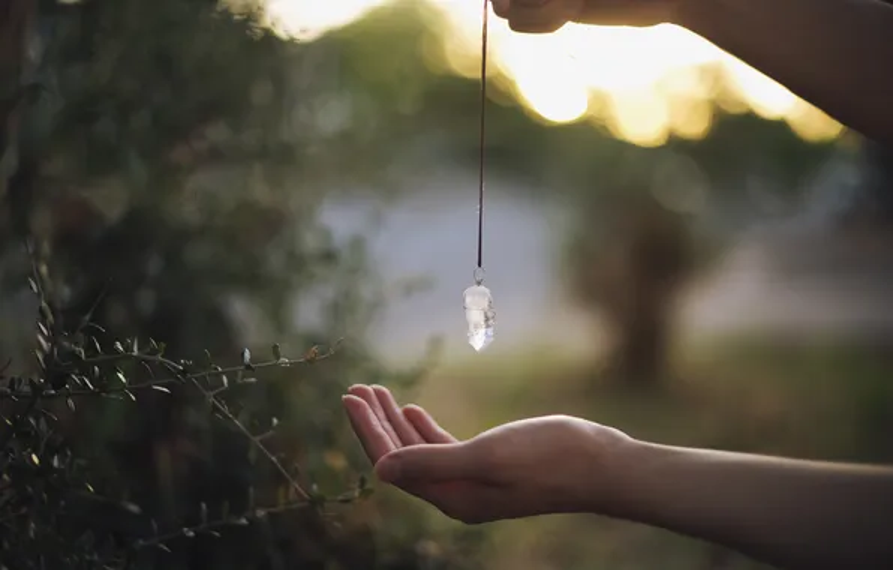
How far does the quartz crystal pendant at pixel (478, 315) lie from the point of view of this shot (mm)?
889 mm, roughly.
I need the width of the quartz crystal pendant at pixel (478, 315). [mm]
18 mm or so.
Please estimate the real-world length of the quartz crystal pendant at pixel (478, 315), taking its longest visible dimension. [mm]
I'd put the quartz crystal pendant at pixel (478, 315) at 41 mm.
